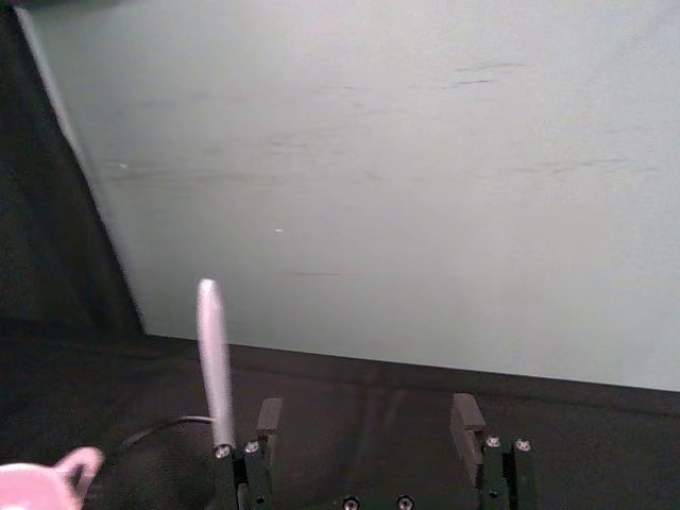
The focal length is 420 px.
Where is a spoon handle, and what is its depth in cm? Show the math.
Pixel: (215, 360)
Endpoints: (201, 365), (229, 361)
Size in pixels = √((229 − 201)² + (365 − 361)²) = 28 px
Physical size ≈ 1.3 cm
Depth = focal length × physical size / size in pixels = 420 × 1.3 / 28 = 19.5 cm
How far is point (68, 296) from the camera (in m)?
0.912
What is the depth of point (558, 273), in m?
0.677
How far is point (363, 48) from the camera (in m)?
0.622
